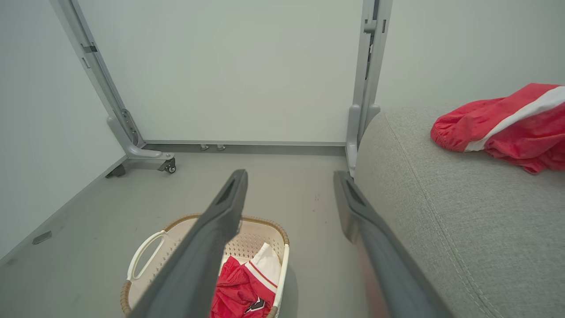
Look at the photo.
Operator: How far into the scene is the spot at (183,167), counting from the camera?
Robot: 957 mm
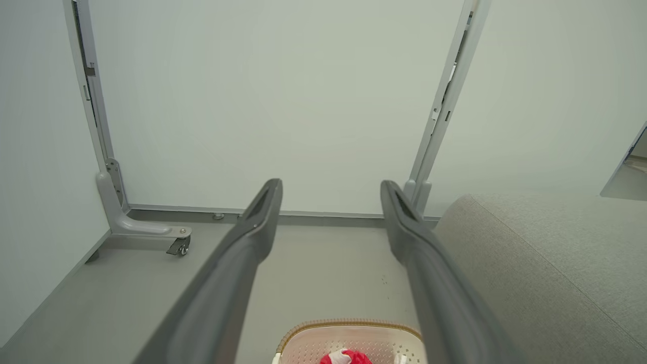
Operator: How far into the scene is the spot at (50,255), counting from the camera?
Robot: 477 mm
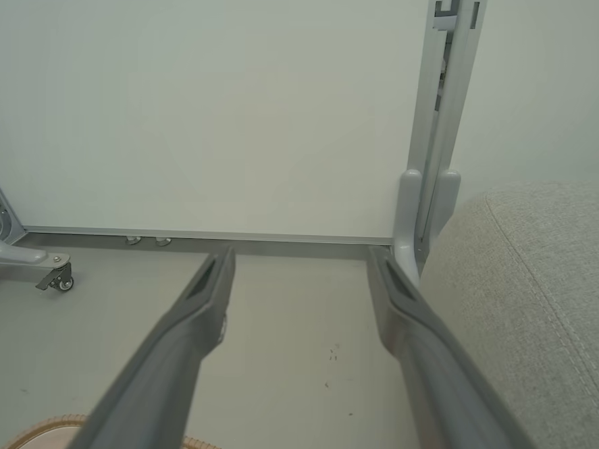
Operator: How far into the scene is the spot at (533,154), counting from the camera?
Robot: 586 mm
